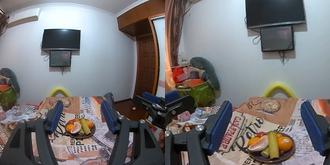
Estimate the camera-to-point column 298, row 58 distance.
It's roughly 1.36 metres from the lens.

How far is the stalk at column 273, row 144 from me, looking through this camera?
Maybe 0.39 metres.

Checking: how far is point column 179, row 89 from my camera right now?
Depth: 1.62 metres.

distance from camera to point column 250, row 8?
Around 1.35 metres.

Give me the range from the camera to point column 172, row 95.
Approximately 0.19 metres.

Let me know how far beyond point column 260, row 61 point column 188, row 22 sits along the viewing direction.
0.33 metres.

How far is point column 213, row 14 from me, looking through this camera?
Its depth is about 1.65 metres.

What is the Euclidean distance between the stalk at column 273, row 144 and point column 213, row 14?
I'd say 1.89 metres.

